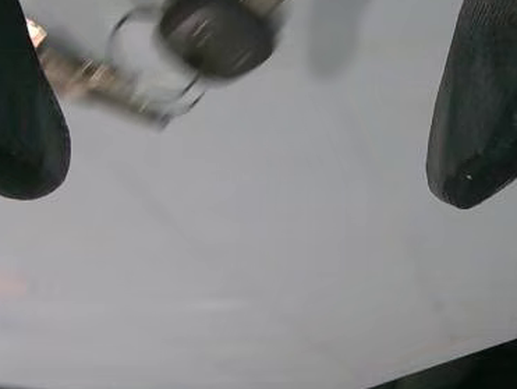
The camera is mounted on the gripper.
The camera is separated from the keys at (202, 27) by 17.5 cm.
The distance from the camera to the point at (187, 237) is 32.3 cm.
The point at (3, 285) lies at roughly 40.9 cm from the camera.
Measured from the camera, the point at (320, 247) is 32.2 cm away.
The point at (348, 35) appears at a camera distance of 18.6 cm.
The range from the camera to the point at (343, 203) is 27.8 cm.
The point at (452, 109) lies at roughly 8.7 cm from the camera.
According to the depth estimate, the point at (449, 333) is 44.3 cm from the camera.
